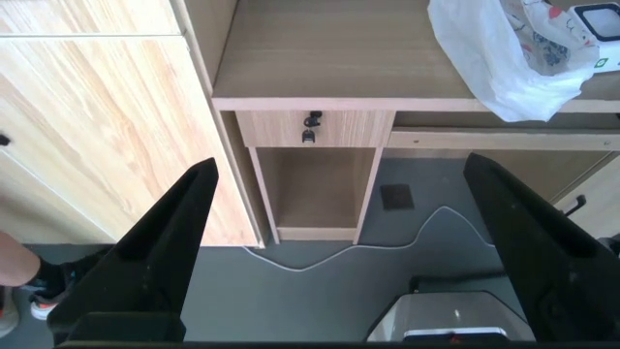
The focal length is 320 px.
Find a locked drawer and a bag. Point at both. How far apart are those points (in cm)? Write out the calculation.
Locked drawer: at (294, 129), depth ≈ 62.3 cm
Bag: at (509, 33), depth ≈ 48.1 cm
Offset in the image plane ≈ 35.7 cm
Depth offset = 62.3 − 48.1 = 14.2 cm
Total distance = √(offset in the image plane² + depth offset²) = √(35.7² + 14.2²) = 38.4 cm
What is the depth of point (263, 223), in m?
1.029
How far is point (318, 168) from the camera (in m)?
1.199
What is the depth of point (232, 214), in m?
0.892
